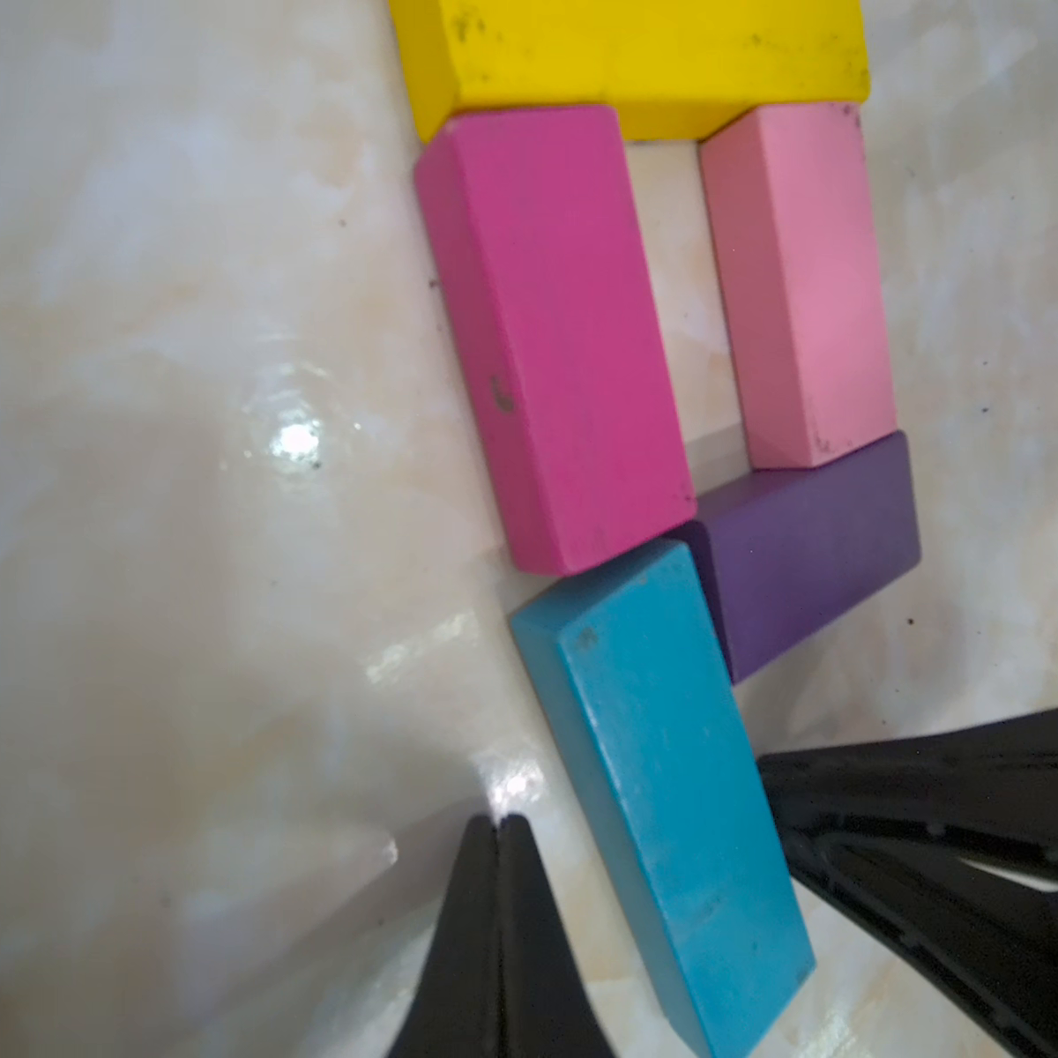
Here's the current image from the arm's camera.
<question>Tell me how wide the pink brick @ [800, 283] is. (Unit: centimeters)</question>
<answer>Approximately 3.1 centimeters.</answer>
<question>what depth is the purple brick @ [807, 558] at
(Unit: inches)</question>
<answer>Approximately 4.3 inches.</answer>
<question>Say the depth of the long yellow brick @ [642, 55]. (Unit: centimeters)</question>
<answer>Approximately 8.7 centimeters.</answer>
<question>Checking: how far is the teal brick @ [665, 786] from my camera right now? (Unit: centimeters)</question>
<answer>Approximately 9.3 centimeters.</answer>
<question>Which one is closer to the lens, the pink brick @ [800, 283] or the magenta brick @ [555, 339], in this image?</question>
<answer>The magenta brick.</answer>
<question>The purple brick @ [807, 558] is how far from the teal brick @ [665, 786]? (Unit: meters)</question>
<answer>Approximately 0.047 meters.</answer>
